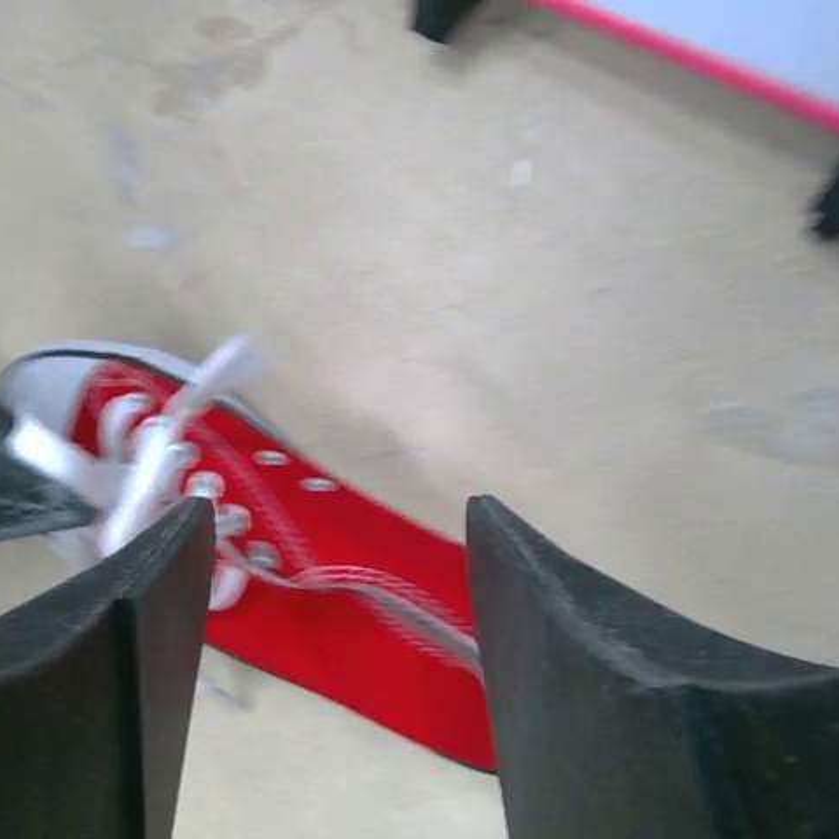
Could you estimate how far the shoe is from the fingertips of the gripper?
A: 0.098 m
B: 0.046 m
A
